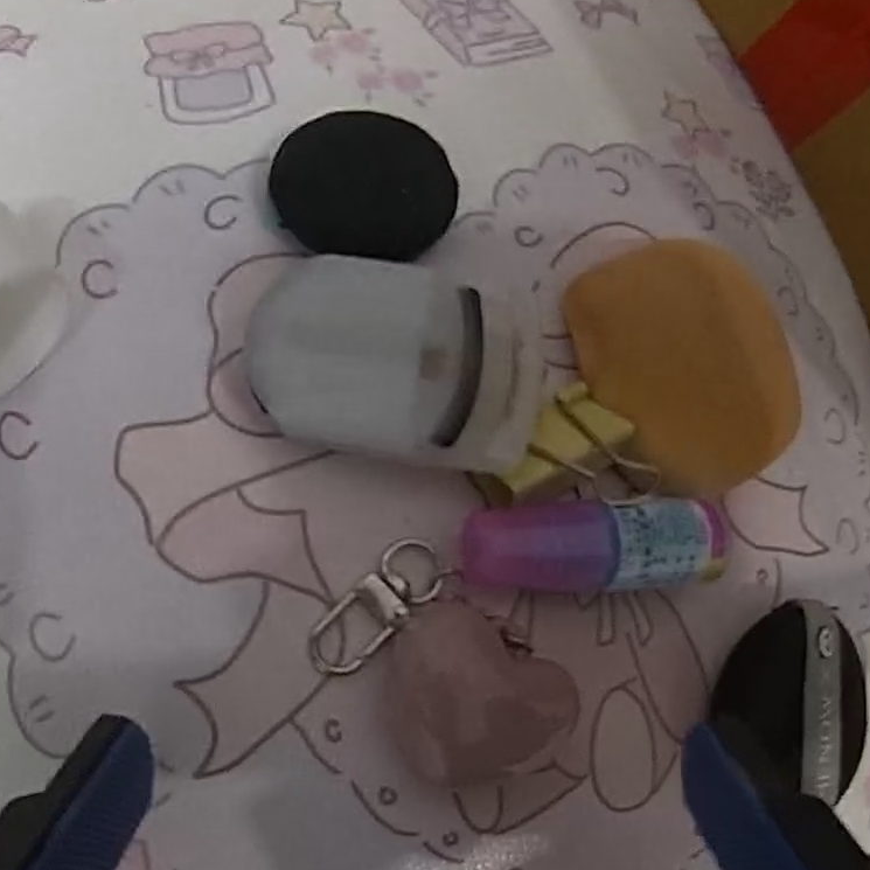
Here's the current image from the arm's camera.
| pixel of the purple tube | x=594, y=543 |
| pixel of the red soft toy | red soft toy not visible |
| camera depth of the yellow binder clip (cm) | 13.6 |
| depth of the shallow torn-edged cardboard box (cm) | shallow torn-edged cardboard box not found |
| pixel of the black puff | x=363, y=187 |
